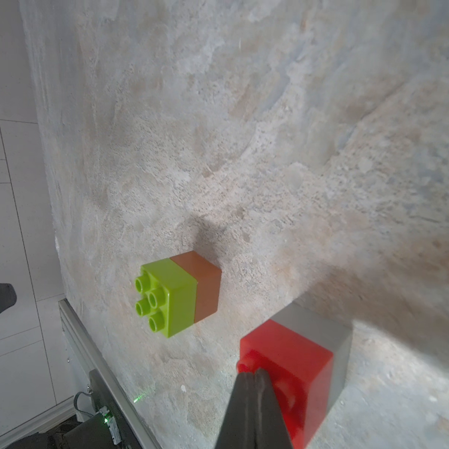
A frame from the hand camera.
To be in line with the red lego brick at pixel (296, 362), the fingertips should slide 0.015 m right.
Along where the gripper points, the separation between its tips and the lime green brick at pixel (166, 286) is 0.051 m.
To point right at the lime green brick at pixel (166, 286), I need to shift 0.048 m left and 0.003 m up.
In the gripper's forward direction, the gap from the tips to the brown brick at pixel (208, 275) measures 0.067 m.
